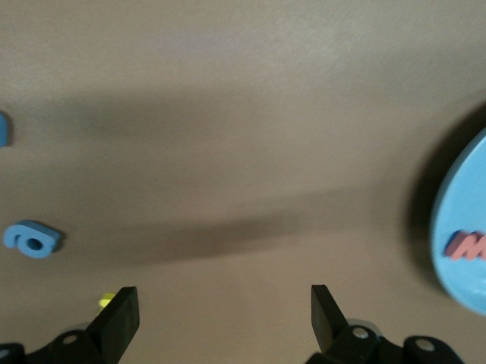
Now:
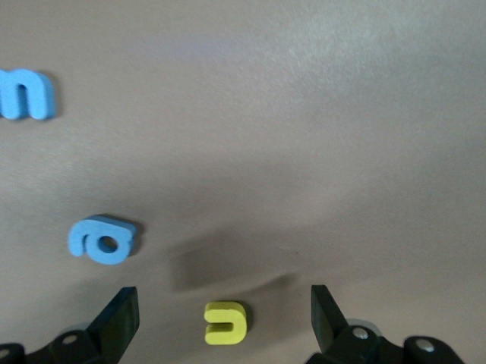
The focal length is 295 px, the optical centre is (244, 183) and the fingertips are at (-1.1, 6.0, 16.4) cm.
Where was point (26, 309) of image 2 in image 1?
out of view
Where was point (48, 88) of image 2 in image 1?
[2, 124]
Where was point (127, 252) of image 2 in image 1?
[50, 250]
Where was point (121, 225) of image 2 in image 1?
[46, 233]
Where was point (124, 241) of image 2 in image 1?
[48, 244]
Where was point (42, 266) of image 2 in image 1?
out of view
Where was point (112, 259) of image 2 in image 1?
[38, 254]
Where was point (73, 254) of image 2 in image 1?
[6, 246]
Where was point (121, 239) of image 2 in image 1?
[45, 242]
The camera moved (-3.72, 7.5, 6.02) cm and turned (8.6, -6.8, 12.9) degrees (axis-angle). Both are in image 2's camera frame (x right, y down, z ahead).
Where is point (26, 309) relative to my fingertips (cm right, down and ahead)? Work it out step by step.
Match in image 1: out of view, so can't triangulate
Depth by eye ~ 17.2 cm
Right of the camera ~ -12.9 cm
Down from the camera ~ 7.5 cm
Offset = (right, down, depth) - fingertips = (-12.9, 7.5, 17.2) - (-1.1, 6.0, 16.4) = (-11.8, 1.5, 0.8) cm
Between the fingers? no
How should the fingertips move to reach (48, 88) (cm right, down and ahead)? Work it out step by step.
Match in image 1: (2, 124)
Lens distortion: small
With the camera's turn undone = (2, 124) rotated by (-8.6, 6.8, -12.9) degrees = (55, 218)
Disparity in y = 218 - 88 = 130 px
Pixels from centre = 218 - 183 = 35 px
Depth = (focal length * move down - pixels from centre * move ahead) / disparity = (295 * 7.5 - 35 * 6.02) / 130 = (2212.5 - 210.7) / 130 = 2001.8 / 130 = 15.4 cm
Right of the camera ~ -10.4 cm
Down from the camera ~ -5.0 cm
Offset = (right, down, depth) - fingertips = (-10.4, -5.0, 15.4) - (-1.1, 6.0, 16.4) = (-9.3, -11.0, -1.0) cm
Between the fingers? no
